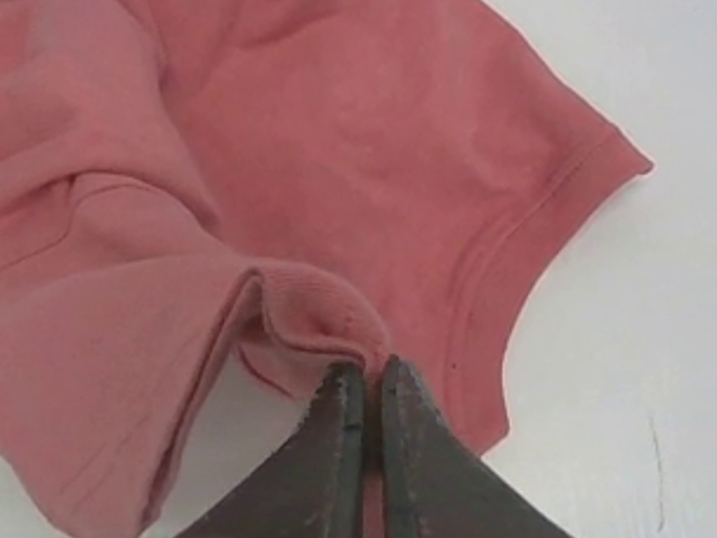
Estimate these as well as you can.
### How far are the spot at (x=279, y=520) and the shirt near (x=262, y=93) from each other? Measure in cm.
34.7 cm

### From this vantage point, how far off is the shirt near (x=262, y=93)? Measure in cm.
41.4 cm

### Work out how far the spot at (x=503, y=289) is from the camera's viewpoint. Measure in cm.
40.5 cm

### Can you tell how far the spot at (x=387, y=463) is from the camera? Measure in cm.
10.4 cm

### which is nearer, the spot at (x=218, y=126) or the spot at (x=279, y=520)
the spot at (x=279, y=520)

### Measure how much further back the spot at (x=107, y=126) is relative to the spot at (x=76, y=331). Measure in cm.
11.2 cm

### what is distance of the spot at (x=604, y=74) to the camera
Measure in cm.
45.4 cm

